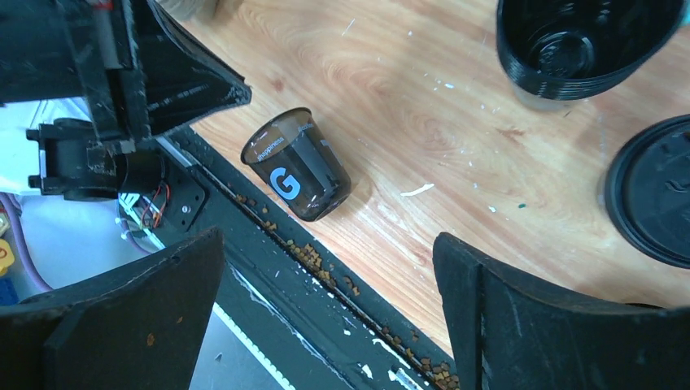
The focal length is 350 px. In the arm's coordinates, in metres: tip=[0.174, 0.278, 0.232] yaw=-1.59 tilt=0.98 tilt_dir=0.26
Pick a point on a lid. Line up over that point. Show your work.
Lid: pixel (648, 178)
Spot straight below the gripper: (420, 221)
Offset right in the picture ≈ 0.148 m
Offset up in the picture ≈ 0.028 m
Picture right, in the arm's axes = (cos(yaw), sin(yaw)) = (cos(-1.59), sin(-1.59)) = (-0.019, -1.000)
Picture up, in the arm's axes = (-sin(yaw), cos(yaw)) = (1.000, -0.019)
Move = offset right × picture right + offset up × picture up = 0.148 × (-0.019, -1.000) + 0.028 × (1.000, -0.019) = (0.025, -0.149) m
New position = tip + move = (0.174, 0.278) + (0.025, -0.149) = (0.199, 0.129) m
Length of the move = √(0.025² + (-0.149)²) = 0.151 m
Lined up before the move (within 0.02 m)? 0.151 ≥ 0.02, so no
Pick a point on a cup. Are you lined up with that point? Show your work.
Cup: pixel (288, 153)
Spot straight below the gripper: (420, 221)
Offset right in the picture ≈ -0.102 m
Offset up in the picture ≈ 0.062 m
Picture right, in the arm's axes = (cos(yaw), sin(yaw)) = (cos(-1.59), sin(-1.59)) = (-0.019, -1.000)
Picture up, in the arm's axes = (-sin(yaw), cos(yaw)) = (1.000, -0.019)
Move = offset right × picture right + offset up × picture up = -0.102 × (-0.019, -1.000) + 0.062 × (1.000, -0.019) = (0.064, 0.101) m
New position = tip + move = (0.174, 0.278) + (0.064, 0.101) = (0.238, 0.379) m
Length of the move = √(0.064² + 0.101²) = 0.120 m
Lined up (within 0.02 m)? 0.120 ≥ 0.02, so no
